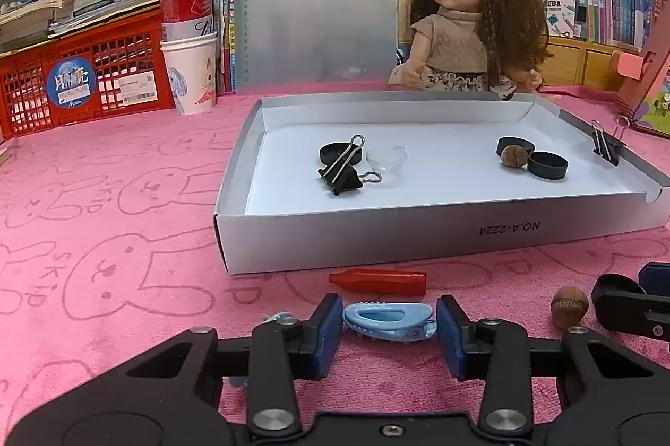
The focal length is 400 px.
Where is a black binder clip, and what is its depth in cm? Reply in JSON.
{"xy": [607, 146], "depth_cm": 30.5}
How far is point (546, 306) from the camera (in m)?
0.183
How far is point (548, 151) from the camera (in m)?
0.352
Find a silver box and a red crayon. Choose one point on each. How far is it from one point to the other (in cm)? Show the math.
Silver box: pixel (448, 187), depth ≈ 28.4 cm
Red crayon: pixel (398, 282), depth ≈ 18.4 cm
Gap in the image plane ≈ 6.3 cm
Depth gap = 28.4 - 18.4 = 10.0 cm
Total distance = sqrt(gap in the image plane^2 + depth gap^2) = sqrt(6.3^2 + 10.0^2) = 11.8 cm
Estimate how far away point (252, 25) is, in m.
0.484
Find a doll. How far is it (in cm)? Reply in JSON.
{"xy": [478, 12], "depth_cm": 44.1}
